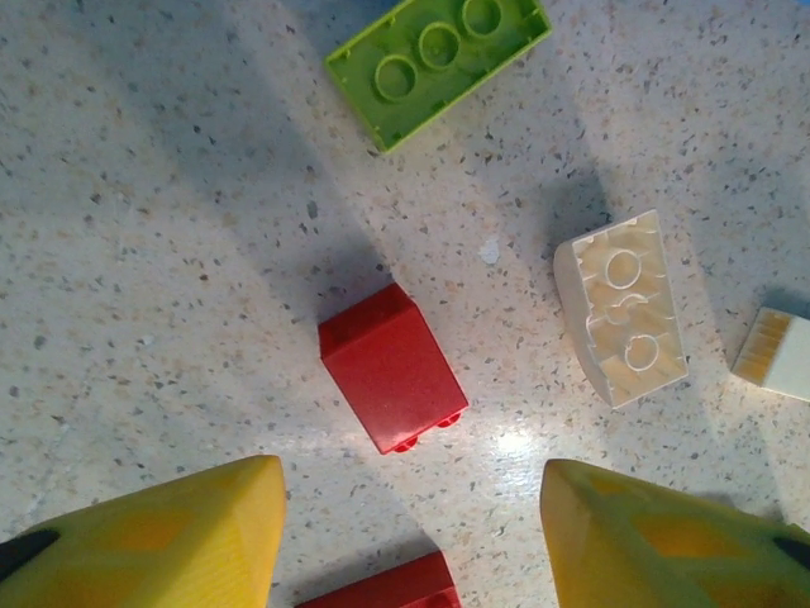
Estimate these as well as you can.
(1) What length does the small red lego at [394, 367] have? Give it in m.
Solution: 0.047
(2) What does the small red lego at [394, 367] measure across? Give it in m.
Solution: 0.031
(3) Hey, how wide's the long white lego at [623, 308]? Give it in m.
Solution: 0.037
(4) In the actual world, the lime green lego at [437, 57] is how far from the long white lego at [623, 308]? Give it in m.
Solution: 0.102
